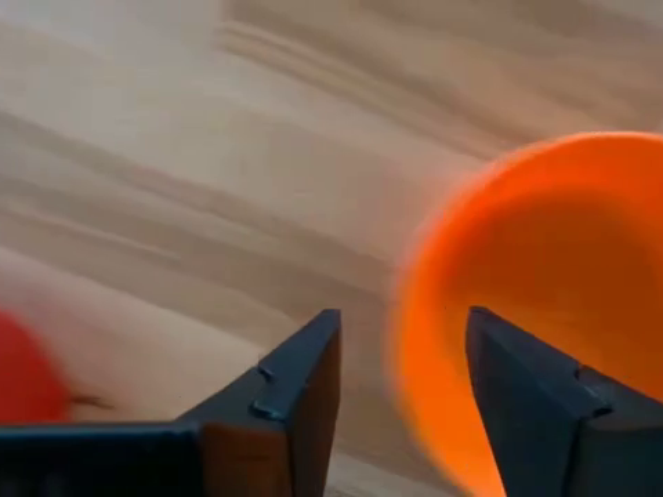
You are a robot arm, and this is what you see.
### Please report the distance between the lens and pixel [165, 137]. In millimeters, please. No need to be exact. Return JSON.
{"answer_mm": 181}

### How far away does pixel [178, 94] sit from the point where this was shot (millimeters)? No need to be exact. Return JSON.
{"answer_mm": 178}

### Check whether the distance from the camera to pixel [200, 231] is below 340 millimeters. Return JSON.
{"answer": true}

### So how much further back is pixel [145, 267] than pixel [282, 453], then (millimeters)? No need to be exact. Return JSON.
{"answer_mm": 132}

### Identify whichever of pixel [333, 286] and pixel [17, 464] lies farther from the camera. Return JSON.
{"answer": "pixel [333, 286]"}

